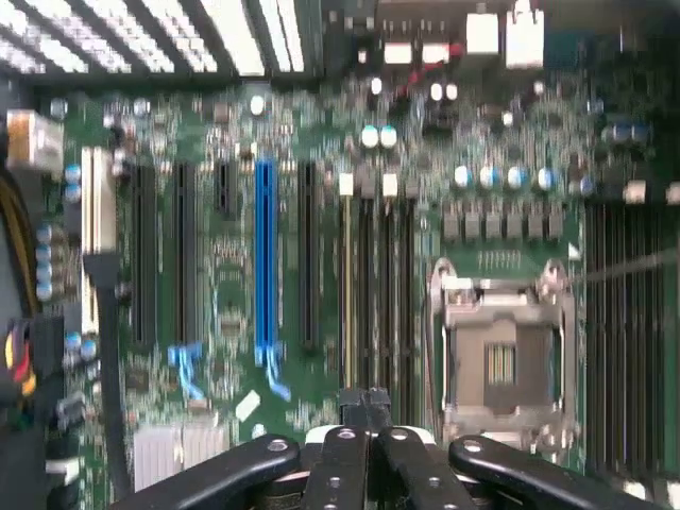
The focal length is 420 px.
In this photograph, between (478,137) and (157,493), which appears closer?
(157,493)

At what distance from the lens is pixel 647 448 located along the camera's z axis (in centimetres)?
20.8

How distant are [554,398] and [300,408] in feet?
0.419

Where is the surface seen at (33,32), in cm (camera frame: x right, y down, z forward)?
(-12.2, -9.1, 16.5)

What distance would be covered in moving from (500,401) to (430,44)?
177 mm

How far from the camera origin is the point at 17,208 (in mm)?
194

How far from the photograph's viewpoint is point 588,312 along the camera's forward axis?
0.211 metres

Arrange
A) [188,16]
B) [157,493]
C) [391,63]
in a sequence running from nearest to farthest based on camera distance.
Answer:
[157,493] < [188,16] < [391,63]

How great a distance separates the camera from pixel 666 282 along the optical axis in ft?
0.696

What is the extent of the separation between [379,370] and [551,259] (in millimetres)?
104

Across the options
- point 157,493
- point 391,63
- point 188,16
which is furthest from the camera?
point 391,63

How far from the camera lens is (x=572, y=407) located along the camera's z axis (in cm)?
20.9

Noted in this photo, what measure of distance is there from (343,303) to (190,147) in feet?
0.362

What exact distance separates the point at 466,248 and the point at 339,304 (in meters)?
0.070

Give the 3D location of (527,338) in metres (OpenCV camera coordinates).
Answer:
(0.094, 0.039, 0.208)

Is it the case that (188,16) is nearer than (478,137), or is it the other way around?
(188,16)

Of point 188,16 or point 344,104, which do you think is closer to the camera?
point 188,16

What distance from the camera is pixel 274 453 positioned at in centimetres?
9.5

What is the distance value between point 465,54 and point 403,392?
0.532 feet

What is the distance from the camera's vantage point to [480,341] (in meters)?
0.208

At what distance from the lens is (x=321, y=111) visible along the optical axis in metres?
0.211

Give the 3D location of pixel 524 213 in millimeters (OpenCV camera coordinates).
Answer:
(94, -24, 211)

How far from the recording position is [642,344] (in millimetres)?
210
